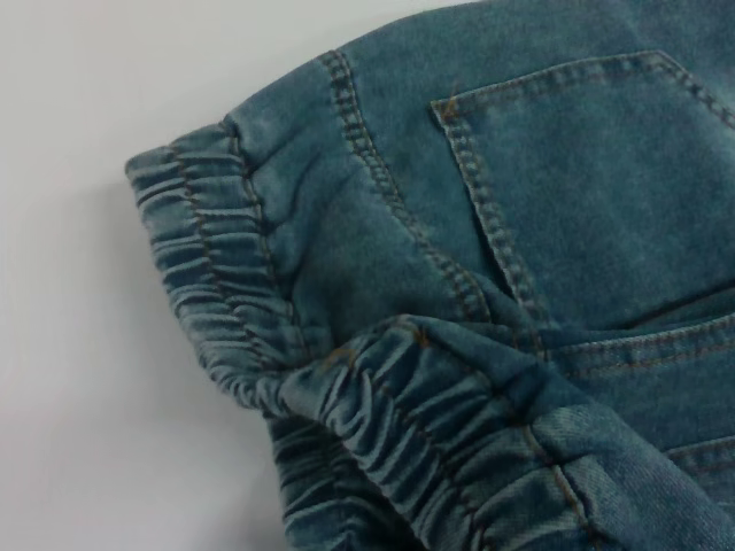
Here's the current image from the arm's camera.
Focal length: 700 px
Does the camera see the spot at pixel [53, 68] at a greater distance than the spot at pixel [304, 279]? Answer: Yes.
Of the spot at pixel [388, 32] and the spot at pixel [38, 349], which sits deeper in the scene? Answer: The spot at pixel [388, 32].
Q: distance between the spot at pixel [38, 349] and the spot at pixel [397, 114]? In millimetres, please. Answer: 166 mm.
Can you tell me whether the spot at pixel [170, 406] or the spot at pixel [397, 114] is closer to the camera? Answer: The spot at pixel [170, 406].
